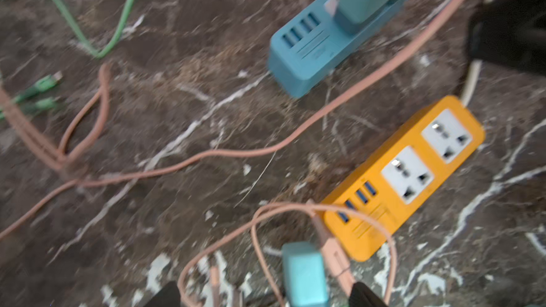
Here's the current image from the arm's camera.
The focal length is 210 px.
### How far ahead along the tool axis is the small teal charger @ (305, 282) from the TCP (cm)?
Around 3.7 centimeters

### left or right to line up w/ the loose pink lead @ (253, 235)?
Left

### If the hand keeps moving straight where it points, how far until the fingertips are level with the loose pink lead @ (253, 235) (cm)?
Around 8.0 centimeters

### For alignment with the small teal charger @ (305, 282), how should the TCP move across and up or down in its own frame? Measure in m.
Right 0.029 meters / down 0.043 meters

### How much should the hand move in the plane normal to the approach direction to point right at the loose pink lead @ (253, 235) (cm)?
Left 1.0 centimeters / down 4.1 centimeters

